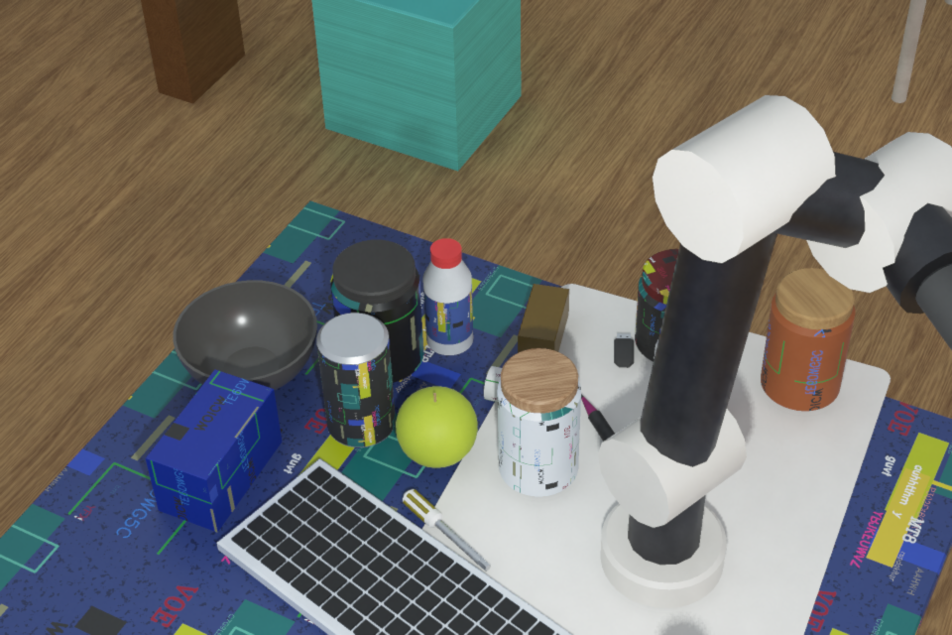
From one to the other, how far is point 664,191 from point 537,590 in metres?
0.463

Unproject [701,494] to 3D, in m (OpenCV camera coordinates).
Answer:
(0.184, 0.145, 1.317)

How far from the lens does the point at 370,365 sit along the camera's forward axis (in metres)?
1.460

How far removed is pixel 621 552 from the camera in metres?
1.396

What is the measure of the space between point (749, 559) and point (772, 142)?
0.502 m

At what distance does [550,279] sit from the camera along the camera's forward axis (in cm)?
281.0

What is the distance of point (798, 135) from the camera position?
3.491ft

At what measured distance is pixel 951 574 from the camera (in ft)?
7.684

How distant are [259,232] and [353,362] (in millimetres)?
1502

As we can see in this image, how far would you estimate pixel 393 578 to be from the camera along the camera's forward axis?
140.3 cm

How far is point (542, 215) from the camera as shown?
2.932 metres

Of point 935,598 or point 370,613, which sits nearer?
point 370,613

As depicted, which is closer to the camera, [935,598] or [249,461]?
[249,461]

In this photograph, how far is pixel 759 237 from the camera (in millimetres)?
1065

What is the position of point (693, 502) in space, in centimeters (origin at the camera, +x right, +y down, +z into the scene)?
(17.8, 15.1, 131.8)

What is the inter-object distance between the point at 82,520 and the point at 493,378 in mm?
405

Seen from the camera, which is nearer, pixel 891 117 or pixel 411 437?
pixel 411 437
